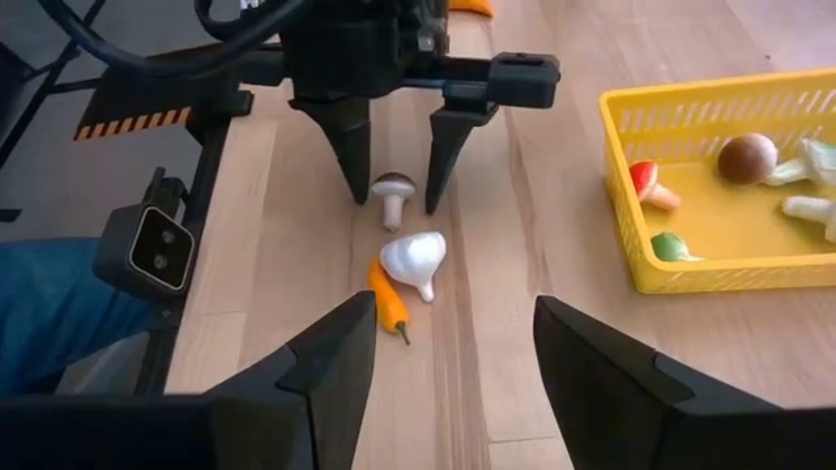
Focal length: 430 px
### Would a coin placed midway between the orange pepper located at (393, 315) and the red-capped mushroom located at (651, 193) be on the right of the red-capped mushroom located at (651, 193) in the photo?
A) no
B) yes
A)

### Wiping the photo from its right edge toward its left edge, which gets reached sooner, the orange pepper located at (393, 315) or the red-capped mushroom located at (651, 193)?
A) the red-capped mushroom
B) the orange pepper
A)

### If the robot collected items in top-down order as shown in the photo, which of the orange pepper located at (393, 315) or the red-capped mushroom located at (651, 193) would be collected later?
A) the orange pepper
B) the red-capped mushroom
A)

